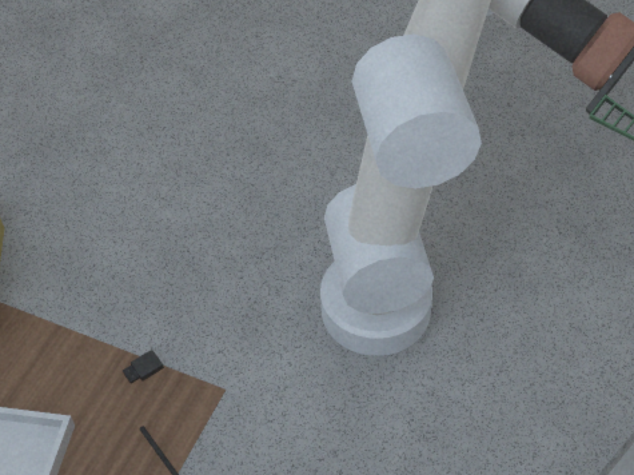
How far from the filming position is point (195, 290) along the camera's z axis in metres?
0.869

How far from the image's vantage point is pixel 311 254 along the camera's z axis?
0.889m

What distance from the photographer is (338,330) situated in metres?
0.809

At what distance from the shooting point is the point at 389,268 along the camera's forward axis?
0.735 meters

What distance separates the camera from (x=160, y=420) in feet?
2.591

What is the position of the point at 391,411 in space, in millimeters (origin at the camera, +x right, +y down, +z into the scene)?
(61, 140, 787)

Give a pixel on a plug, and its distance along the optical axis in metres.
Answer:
(143, 367), 0.812 metres

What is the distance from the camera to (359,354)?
822 millimetres

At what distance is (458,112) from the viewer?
0.618 metres

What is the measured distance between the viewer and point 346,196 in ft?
2.529

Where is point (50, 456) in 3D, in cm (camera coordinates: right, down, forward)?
(-20.3, 16.7, 75.7)
